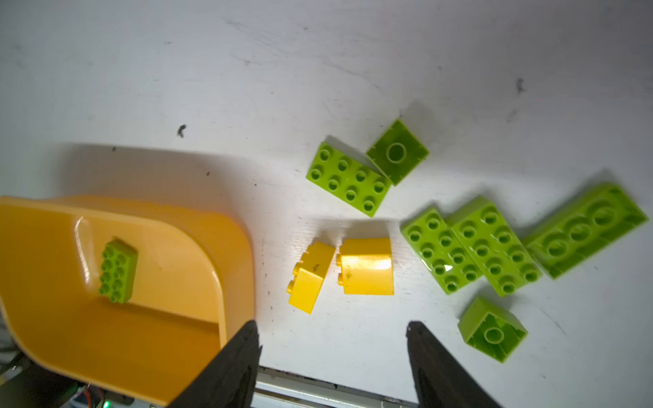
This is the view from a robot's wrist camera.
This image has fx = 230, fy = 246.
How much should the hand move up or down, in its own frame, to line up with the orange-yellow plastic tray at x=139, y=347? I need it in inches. 5.5 in down
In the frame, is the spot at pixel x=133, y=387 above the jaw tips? No
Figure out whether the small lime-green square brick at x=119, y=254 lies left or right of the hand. Left
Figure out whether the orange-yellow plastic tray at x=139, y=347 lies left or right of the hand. Left
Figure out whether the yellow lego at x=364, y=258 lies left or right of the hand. Right
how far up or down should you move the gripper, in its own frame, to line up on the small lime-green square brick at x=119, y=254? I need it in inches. 2.6 in down
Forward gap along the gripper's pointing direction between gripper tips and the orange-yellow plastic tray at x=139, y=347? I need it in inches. Approx. 3.3 in
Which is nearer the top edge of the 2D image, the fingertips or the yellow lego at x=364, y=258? The yellow lego at x=364, y=258
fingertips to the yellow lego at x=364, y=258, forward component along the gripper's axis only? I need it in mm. Approx. 75 mm
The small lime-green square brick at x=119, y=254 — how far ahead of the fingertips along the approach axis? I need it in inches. Approx. 5.2 in
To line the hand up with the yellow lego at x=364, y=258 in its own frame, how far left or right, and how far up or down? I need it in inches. 1.1 in right, then 1.0 in down
